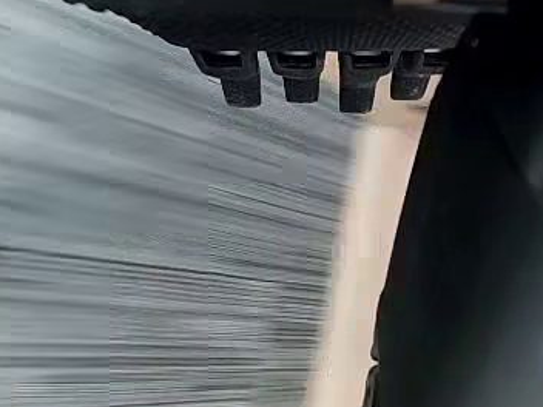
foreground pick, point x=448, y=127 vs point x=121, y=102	point x=448, y=127
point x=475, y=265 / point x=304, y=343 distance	77.7 centimetres
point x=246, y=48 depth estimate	8.8 centimetres
